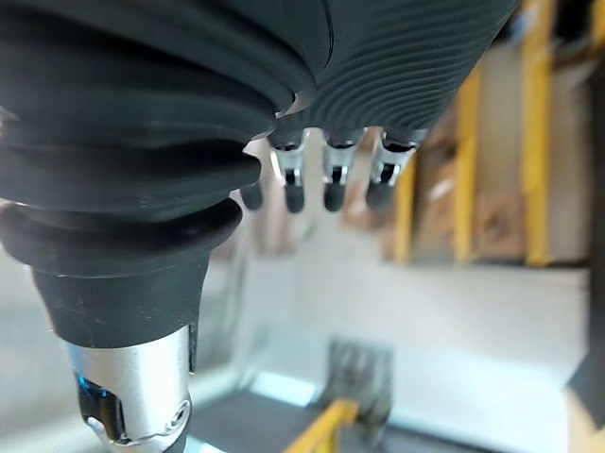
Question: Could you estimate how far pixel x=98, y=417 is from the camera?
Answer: 0.076 m

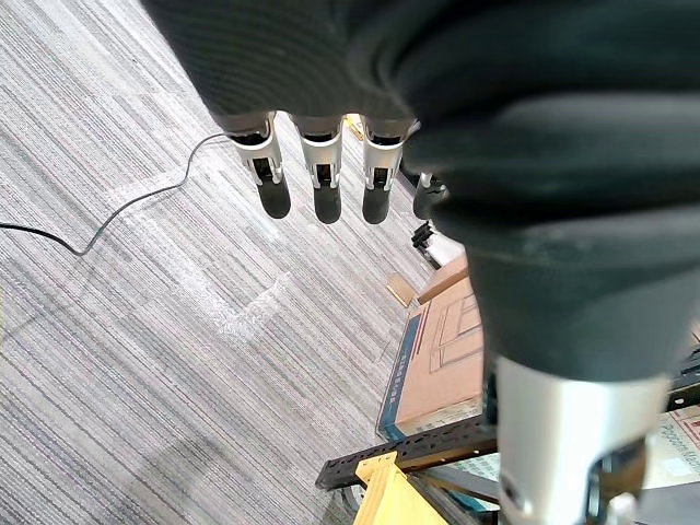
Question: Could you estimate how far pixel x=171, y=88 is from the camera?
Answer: 0.923 m

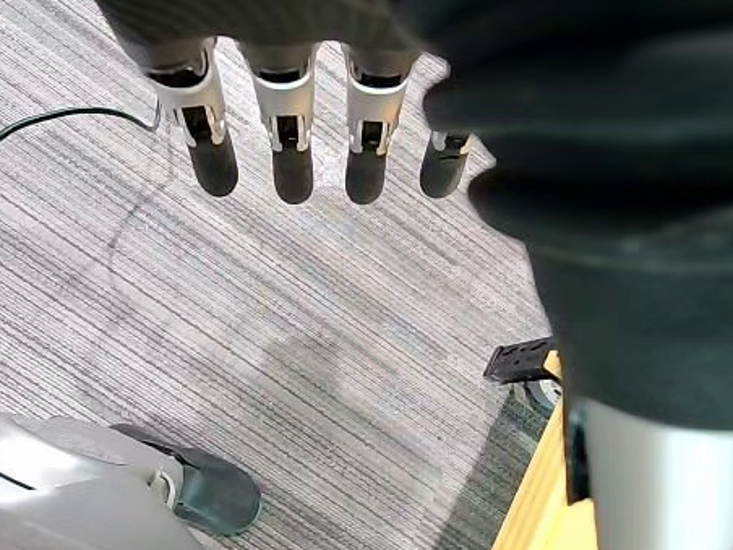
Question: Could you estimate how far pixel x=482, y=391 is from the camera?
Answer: 0.650 m

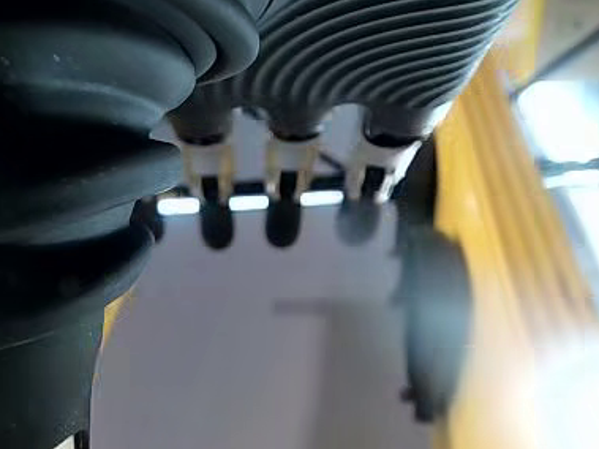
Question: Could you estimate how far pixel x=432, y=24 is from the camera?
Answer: 0.077 m

